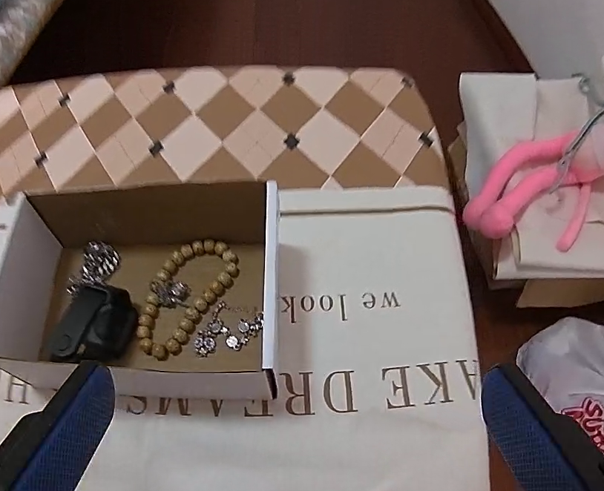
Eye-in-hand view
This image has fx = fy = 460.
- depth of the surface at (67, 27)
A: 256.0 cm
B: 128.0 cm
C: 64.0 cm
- B
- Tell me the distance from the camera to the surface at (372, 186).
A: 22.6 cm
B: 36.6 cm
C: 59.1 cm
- B
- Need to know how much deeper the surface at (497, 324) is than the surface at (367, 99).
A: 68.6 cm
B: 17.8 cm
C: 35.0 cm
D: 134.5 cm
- C
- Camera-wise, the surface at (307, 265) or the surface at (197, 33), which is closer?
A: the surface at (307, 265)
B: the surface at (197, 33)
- A
